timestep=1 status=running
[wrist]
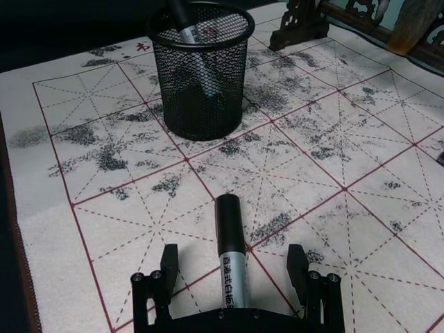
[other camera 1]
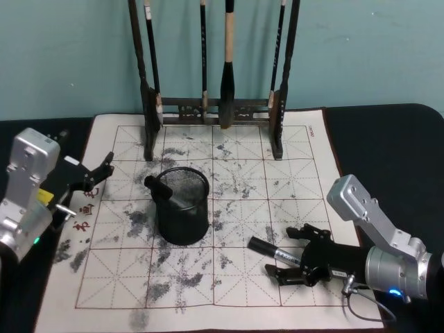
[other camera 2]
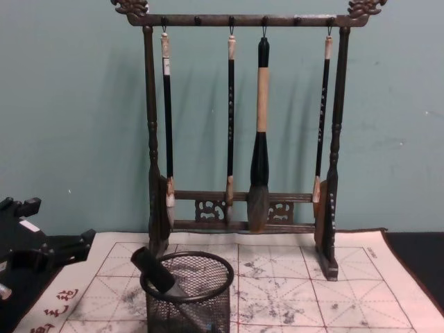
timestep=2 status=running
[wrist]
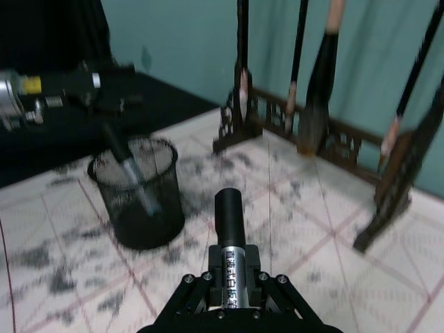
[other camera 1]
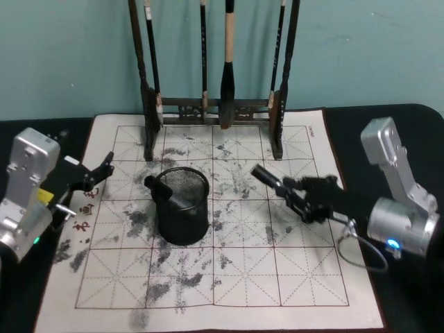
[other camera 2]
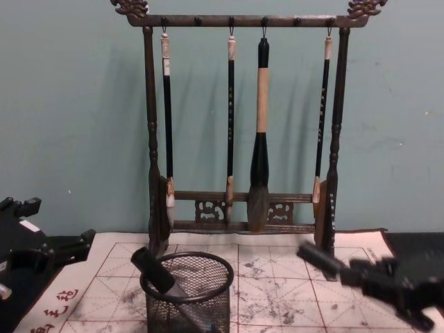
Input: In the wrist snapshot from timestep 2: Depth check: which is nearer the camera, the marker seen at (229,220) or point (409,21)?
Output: The marker seen at (229,220).
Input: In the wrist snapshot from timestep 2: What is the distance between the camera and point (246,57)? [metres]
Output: Around 0.369 m.
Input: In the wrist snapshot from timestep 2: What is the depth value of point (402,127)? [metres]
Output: Around 0.357 m.
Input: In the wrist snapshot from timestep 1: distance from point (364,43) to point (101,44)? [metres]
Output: Around 0.383 m.
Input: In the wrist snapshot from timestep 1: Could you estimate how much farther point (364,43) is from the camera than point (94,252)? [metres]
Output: Around 0.208 m.
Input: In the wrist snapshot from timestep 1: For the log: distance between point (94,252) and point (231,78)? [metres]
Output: Around 0.171 m.
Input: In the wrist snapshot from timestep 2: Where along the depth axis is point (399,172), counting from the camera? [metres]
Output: Around 0.256 m.
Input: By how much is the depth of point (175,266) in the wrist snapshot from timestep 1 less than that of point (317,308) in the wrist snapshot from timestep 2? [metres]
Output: 0.096 m.
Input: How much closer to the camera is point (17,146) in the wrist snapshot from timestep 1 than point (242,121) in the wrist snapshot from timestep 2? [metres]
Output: 0.190 m.
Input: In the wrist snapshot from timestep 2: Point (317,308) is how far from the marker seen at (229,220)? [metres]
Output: Around 0.144 m.
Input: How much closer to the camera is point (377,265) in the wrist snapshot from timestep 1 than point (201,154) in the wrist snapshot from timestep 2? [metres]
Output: 0.260 m.
